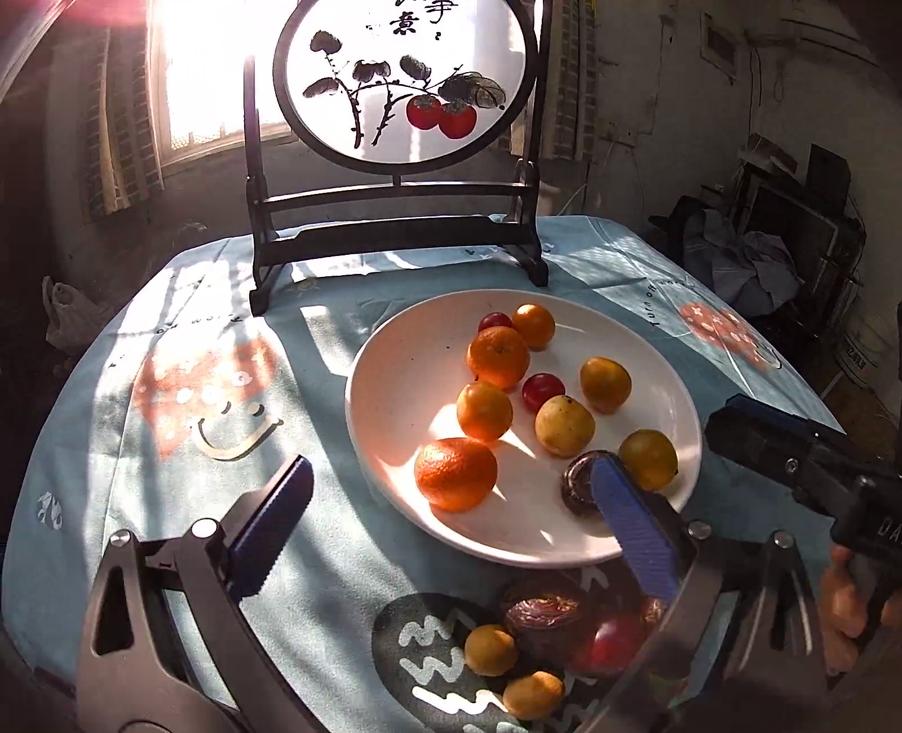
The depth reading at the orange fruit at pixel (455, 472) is 0.167 m.
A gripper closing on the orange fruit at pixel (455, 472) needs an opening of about 0.043 m.
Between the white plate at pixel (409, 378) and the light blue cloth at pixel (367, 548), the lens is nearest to the light blue cloth.
